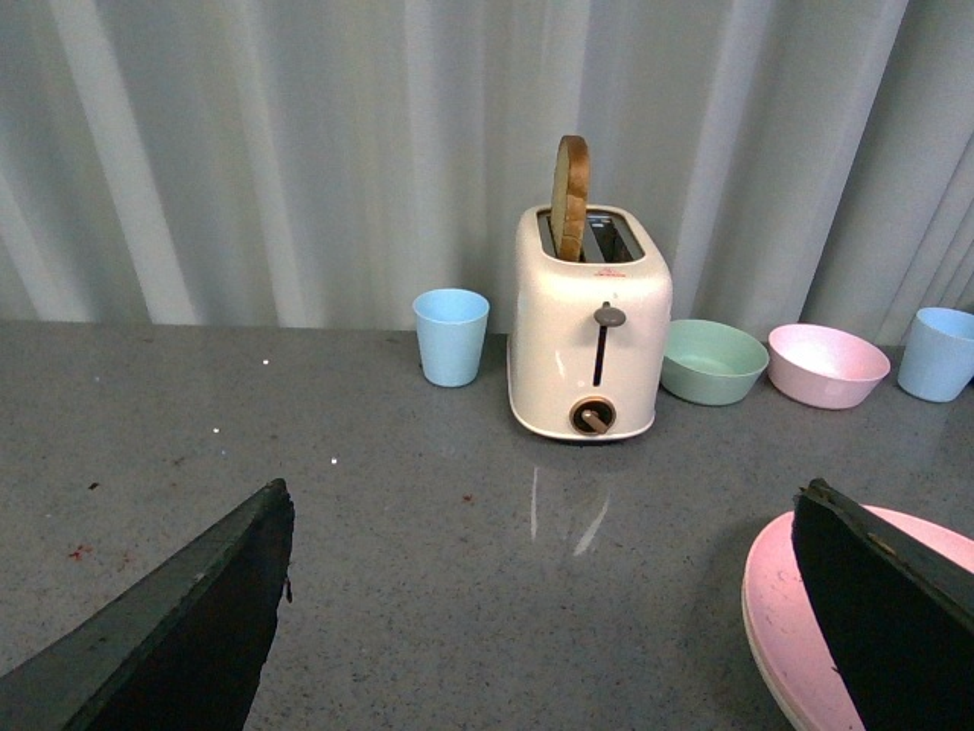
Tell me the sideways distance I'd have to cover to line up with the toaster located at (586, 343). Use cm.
From here, 7.3 cm right.
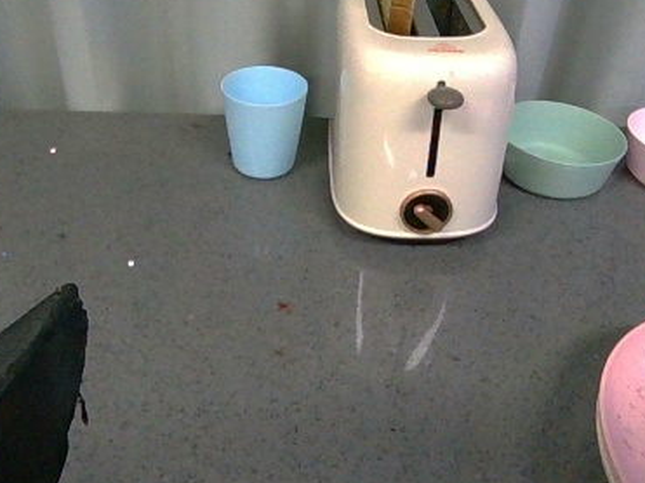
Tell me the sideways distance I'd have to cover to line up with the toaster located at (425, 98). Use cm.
From here, 7.3 cm right.
